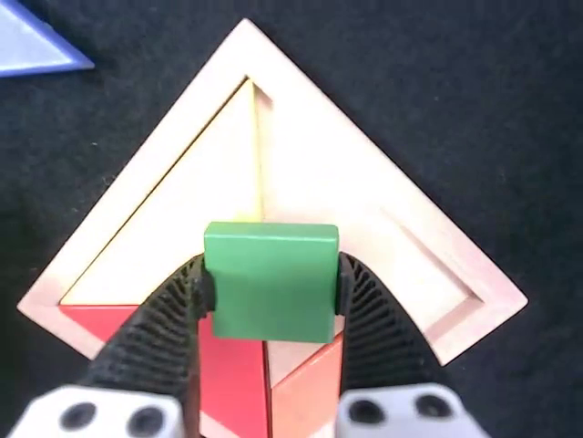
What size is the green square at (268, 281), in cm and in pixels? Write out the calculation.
Physical size: about 3.6 cm
Endpoints: (214, 280), (335, 283)
Size in pixels = sqrt((335 - 214)^2 + (283 - 280)^2) = 121 px
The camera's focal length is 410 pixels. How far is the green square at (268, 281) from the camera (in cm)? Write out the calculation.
Depth = focal length * physical size / size in pixels = 410 * 3.6 / 121 = 12.2 cm
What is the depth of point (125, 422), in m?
0.071
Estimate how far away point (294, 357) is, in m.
0.147
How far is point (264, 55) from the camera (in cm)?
11.5
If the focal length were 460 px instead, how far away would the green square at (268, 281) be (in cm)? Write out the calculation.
Depth = focal length * physical size / size in pixels = 460 * 3.6 / 121 = 13.7 cm
